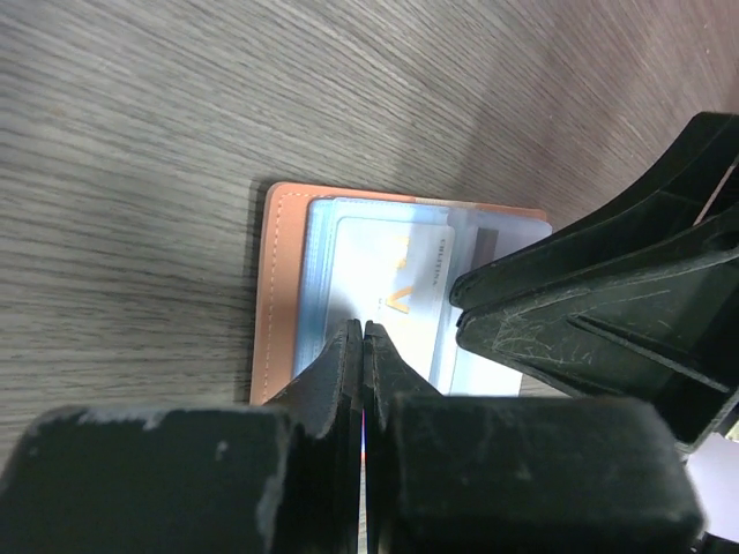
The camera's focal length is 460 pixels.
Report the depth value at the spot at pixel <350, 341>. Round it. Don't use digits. Thirteen centimetres
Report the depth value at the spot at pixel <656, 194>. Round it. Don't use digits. Sixteen centimetres
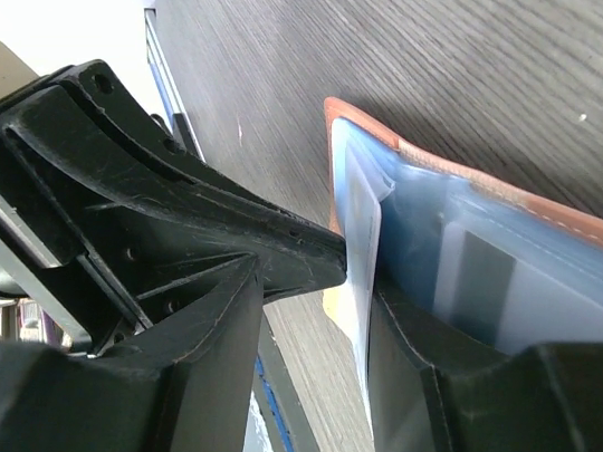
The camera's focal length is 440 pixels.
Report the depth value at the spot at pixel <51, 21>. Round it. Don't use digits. Fifty-four centimetres
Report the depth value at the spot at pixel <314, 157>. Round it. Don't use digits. Twenty centimetres
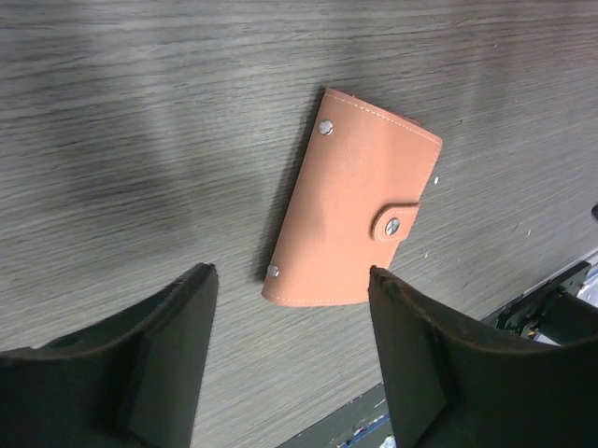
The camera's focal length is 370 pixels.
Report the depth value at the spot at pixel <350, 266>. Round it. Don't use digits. Twenty centimetres
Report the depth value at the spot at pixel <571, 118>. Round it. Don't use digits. Thirty centimetres
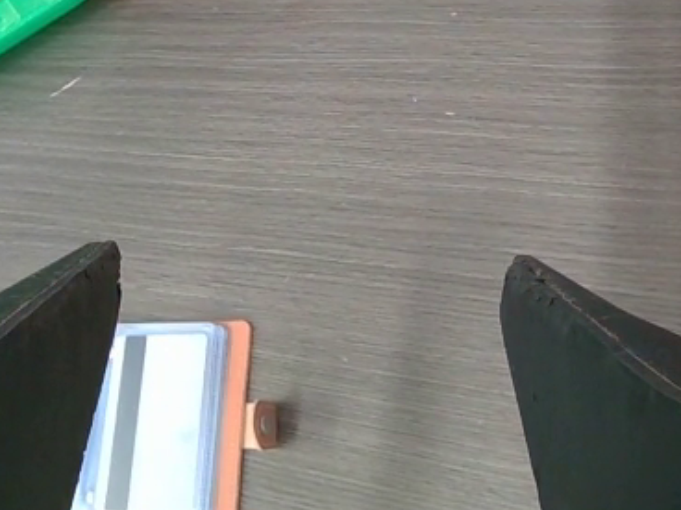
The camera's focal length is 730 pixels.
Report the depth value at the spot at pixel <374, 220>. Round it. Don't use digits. Thirty-eight centimetres
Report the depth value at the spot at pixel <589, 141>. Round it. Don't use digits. Thirty-six centimetres
